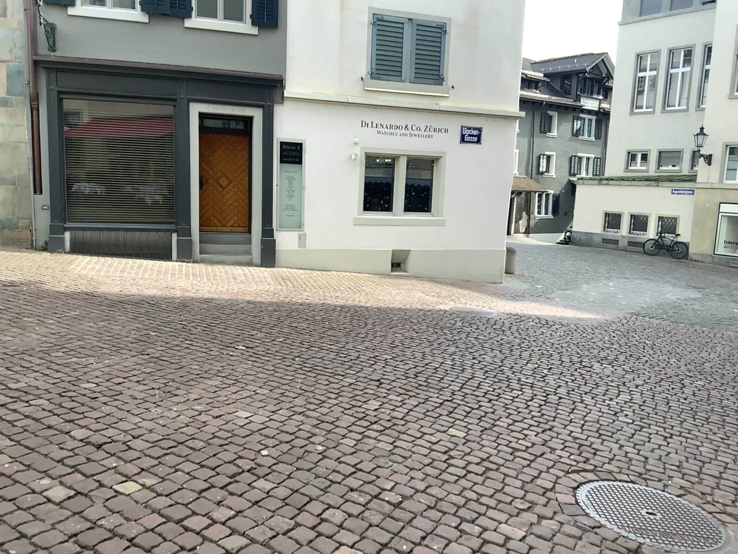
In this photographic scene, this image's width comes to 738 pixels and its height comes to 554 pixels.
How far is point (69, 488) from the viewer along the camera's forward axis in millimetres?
2627

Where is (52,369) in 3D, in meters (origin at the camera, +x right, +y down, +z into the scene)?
(-2.10, 0.62, 4.16)

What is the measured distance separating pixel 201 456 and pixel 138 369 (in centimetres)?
153

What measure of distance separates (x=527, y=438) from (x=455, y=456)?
27.1 inches

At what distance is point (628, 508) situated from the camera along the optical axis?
3.20 metres

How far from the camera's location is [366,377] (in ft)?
16.2

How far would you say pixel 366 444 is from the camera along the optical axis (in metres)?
3.55

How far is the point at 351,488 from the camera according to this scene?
298 cm

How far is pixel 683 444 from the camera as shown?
421 cm

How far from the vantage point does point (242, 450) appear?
323 cm

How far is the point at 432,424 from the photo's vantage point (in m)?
4.03

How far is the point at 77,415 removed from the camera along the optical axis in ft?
11.2

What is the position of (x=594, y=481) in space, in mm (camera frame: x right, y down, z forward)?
(1297, 1149, 3453)

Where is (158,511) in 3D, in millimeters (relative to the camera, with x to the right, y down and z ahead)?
(-848, 967, 2549)

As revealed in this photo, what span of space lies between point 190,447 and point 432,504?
1.27 metres
